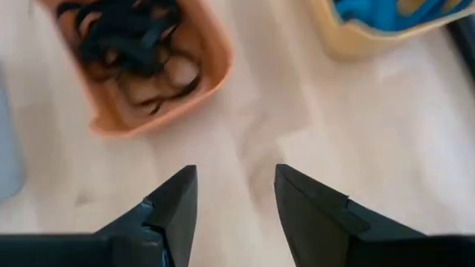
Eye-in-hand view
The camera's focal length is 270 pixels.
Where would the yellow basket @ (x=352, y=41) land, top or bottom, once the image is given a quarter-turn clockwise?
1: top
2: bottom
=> 2: bottom
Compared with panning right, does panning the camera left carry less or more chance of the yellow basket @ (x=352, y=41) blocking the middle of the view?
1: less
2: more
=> 1: less
